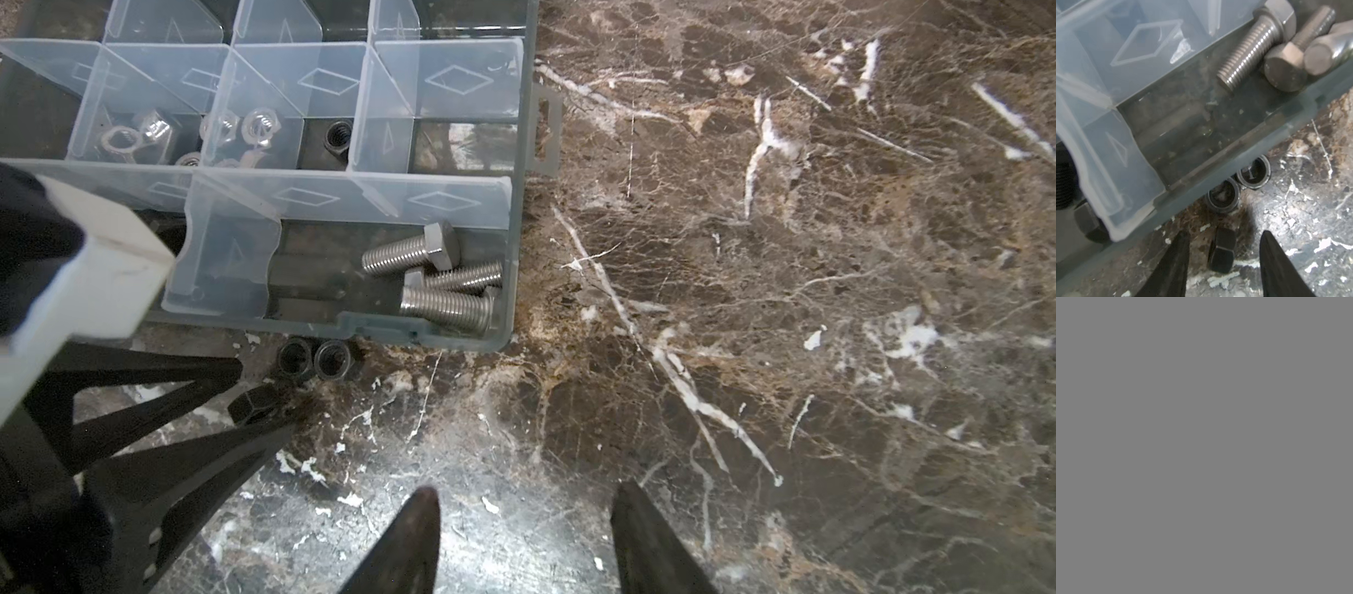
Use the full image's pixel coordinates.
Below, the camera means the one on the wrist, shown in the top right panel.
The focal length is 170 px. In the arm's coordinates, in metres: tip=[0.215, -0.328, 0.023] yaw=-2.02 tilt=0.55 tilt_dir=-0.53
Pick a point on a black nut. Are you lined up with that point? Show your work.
Black nut: pixel (1222, 252)
Where the gripper would land: (1222, 243)
Offset right in the image ≈ 0.000 m
Offset up in the image ≈ -0.001 m
Image right, in the arm's axes = (cos(yaw), sin(yaw)) = (cos(-2.02), sin(-2.02)) = (-0.434, -0.901)
Image up, in the arm's axes = (-sin(yaw), cos(yaw)) = (0.901, -0.434)
Move = offset right × image right + offset up × image up = 0.000 × (-0.434, -0.901) + (-0.001) × (0.901, -0.434) = (-0.001, 0.000) m
Goal = tip + move = (0.215, -0.328) + (-0.001, 0.000) = (0.214, -0.328) m
Distance to move = √((-0.001)² + 0.000²) = 0.001 m
Lined up (within 0.02 m)? 0.001 < 0.02, so yes
